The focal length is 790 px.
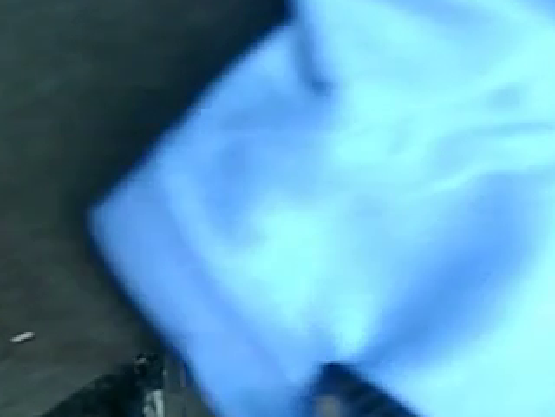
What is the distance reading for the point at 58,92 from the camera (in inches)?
3.79

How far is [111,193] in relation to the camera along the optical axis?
104 millimetres

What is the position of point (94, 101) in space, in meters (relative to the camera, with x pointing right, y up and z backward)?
(-0.023, 0.013, -0.097)

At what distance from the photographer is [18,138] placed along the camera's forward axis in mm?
100

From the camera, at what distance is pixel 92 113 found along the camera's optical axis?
0.10 metres

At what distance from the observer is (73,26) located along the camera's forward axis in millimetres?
92

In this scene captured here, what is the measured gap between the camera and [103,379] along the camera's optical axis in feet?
0.38

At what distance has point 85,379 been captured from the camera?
0.400 feet

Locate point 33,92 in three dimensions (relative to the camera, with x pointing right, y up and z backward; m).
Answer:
(-0.030, 0.014, -0.096)

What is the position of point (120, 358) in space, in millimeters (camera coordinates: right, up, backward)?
(-24, -23, -117)

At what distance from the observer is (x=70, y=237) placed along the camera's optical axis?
0.11m

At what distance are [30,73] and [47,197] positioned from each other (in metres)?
0.02

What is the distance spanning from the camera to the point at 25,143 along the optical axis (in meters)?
0.10
